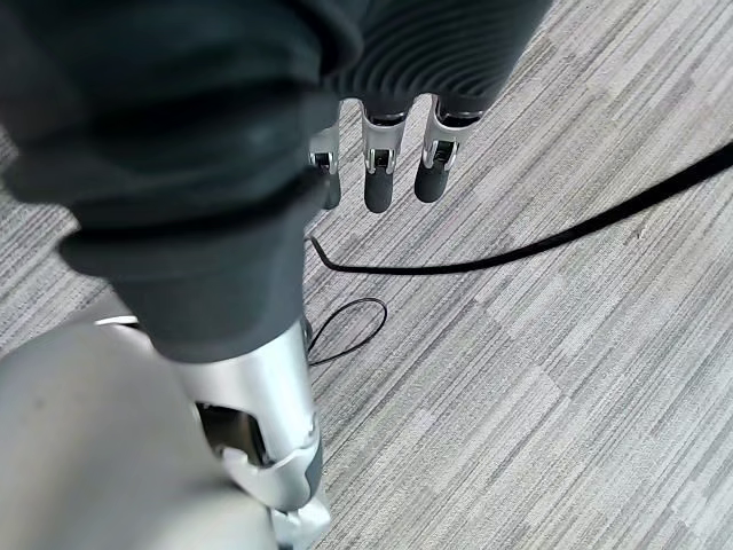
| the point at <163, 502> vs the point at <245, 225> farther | the point at <163, 502> |
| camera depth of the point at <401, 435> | 63.6cm |
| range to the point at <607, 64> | 66.4cm |
